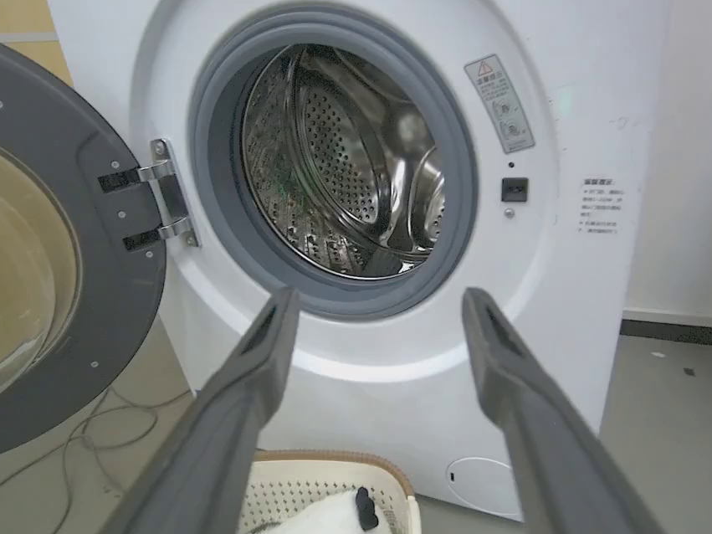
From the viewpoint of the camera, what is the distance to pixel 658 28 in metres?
0.257

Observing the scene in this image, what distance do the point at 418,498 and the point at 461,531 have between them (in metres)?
0.074

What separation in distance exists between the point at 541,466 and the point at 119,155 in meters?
0.527

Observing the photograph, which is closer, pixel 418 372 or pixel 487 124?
pixel 487 124

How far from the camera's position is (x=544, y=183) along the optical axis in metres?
0.344

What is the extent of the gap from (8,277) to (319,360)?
34.1cm

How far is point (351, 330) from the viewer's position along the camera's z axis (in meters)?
0.515

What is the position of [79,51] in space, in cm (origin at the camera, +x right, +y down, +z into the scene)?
(-31.9, -24.9, 48.1)

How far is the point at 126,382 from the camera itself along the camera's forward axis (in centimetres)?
98.6

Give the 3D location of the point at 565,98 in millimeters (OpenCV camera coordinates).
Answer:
(154, -125, 298)

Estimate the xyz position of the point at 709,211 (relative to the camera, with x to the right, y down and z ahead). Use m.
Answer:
(0.636, -0.101, 0.702)

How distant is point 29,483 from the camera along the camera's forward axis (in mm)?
755

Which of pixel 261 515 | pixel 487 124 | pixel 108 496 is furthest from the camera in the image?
pixel 108 496

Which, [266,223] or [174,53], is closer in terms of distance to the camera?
[174,53]

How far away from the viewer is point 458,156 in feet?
1.202

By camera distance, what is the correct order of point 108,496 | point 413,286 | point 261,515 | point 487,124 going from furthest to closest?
point 108,496
point 261,515
point 413,286
point 487,124

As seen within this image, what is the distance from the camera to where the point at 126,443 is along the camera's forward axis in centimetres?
81.5

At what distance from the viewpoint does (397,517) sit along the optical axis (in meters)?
0.467

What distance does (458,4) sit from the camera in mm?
315

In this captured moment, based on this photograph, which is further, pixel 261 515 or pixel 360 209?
pixel 360 209

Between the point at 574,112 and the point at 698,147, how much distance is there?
1.874 ft

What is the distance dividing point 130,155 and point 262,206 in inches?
6.92

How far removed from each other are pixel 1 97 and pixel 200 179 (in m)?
0.196
